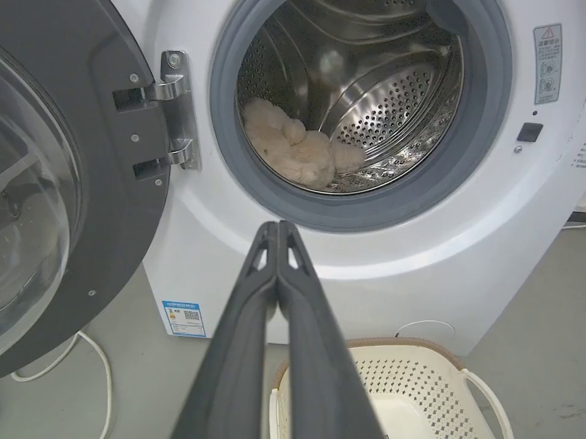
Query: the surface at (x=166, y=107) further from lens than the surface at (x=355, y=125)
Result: nope
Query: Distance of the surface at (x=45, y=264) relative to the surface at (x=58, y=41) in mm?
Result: about 183 millimeters
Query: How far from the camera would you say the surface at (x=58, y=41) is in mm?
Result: about 218 millimeters
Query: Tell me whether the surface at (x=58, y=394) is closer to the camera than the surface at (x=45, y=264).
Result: nope
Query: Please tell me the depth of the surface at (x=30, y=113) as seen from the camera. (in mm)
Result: about 223 millimeters
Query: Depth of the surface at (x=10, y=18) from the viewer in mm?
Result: about 193 millimeters
